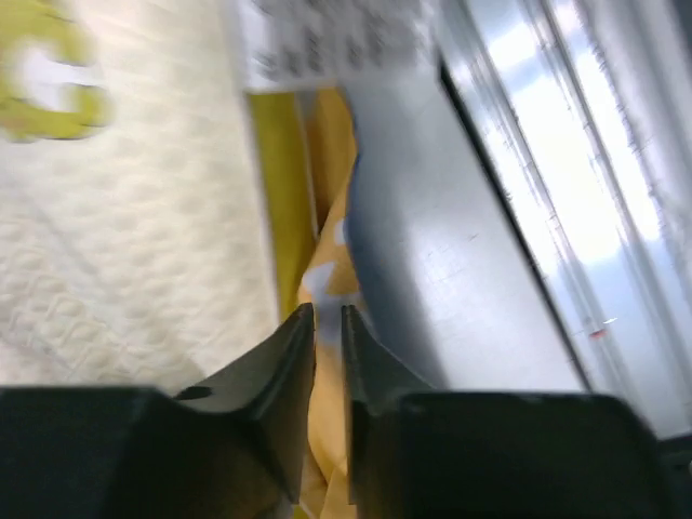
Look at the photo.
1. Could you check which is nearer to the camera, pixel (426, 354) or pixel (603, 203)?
Pixel (603, 203)
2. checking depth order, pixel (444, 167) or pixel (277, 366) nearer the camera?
Pixel (277, 366)
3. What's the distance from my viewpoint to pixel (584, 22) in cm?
About 18.0 cm
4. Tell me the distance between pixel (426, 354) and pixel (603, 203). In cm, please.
About 12.4 cm
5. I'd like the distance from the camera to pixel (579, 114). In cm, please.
About 19.3 cm
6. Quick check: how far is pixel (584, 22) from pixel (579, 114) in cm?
About 3.7 cm
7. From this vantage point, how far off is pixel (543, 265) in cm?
About 22.1 cm
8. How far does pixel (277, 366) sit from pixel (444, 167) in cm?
About 15.7 cm
